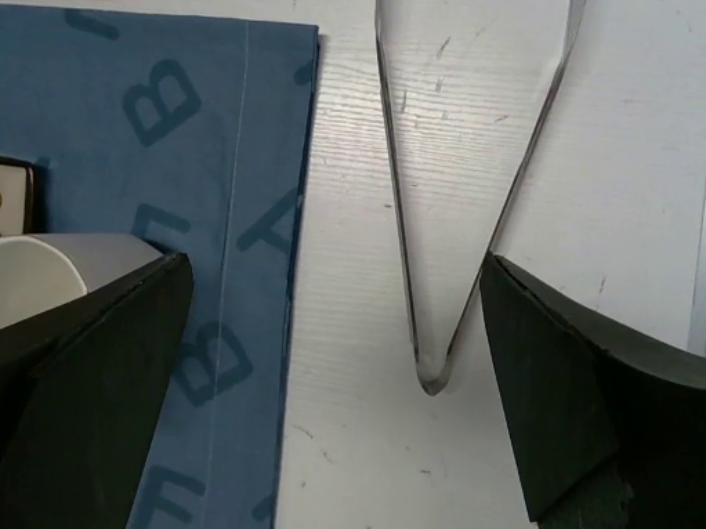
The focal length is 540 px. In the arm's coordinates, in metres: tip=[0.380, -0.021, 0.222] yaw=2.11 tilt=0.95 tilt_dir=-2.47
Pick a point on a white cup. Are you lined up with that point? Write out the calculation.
White cup: at (15, 279)
Spot straight below the gripper: (401, 246)
Offset right in the image ≈ -0.205 m
Offset up in the image ≈ -0.019 m
Image right, in the arm's axes = (cos(yaw), sin(yaw)) = (cos(2.11), sin(2.11)) = (-0.513, 0.858)
Image up, in the arm's axes = (-sin(yaw), cos(yaw)) = (-0.858, -0.513)
Move = offset right · image right + offset up · image up = -0.205 · (-0.513, 0.858) + (-0.019) · (-0.858, -0.513) = (0.121, -0.166) m
Target = tip + move = (0.380, -0.021) + (0.121, -0.166) = (0.501, -0.187) m
Length of the move = √(0.121² + (-0.166)²) = 0.205 m
Lined up (within 0.02 m)? 0.205 ≥ 0.02, so no
